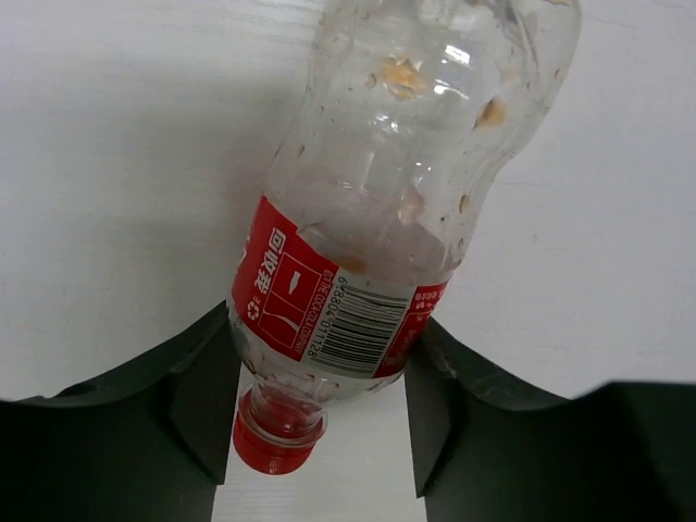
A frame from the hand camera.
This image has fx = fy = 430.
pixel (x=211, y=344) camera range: 4.6 inches
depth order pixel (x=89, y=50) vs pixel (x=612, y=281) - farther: pixel (x=612, y=281)
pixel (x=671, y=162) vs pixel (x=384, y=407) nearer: pixel (x=671, y=162)
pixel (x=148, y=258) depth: 6.1 inches
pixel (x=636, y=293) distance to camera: 7.4 inches
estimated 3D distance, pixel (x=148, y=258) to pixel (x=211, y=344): 2.3 inches
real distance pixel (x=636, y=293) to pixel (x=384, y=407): 4.9 inches
